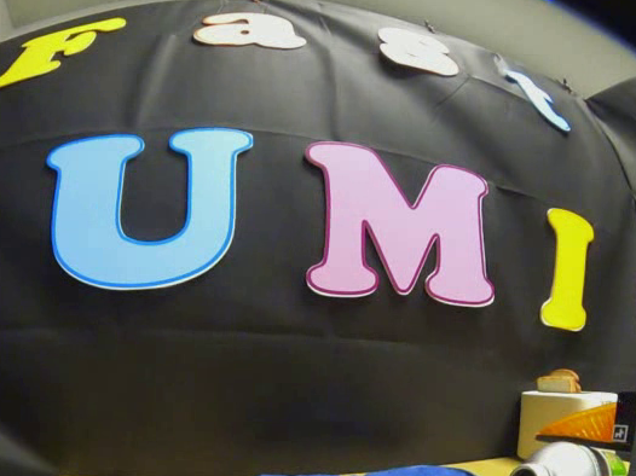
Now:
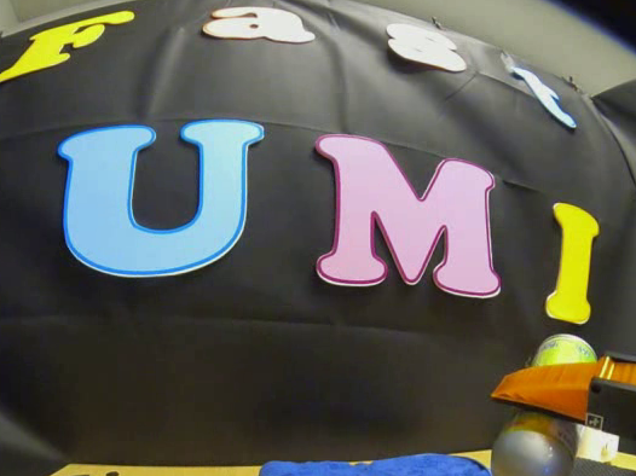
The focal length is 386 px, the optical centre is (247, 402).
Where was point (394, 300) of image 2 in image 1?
[386, 310]
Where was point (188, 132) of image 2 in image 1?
[176, 141]
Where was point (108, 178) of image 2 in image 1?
[96, 188]
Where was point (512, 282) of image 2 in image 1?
[505, 289]
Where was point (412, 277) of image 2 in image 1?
[404, 287]
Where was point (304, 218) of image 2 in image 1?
[293, 227]
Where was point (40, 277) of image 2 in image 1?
[29, 288]
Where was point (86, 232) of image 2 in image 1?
[74, 243]
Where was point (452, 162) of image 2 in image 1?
[445, 168]
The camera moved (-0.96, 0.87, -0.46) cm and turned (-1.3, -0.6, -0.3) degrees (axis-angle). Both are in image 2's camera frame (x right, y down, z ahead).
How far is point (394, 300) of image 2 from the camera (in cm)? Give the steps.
In image 1: (386, 310)
Lens distortion: too large to triangulate
Estimated depth: about 60.3 cm
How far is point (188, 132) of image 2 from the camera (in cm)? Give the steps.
In image 1: (176, 141)
Lens distortion: too large to triangulate
Estimated depth: about 48.3 cm
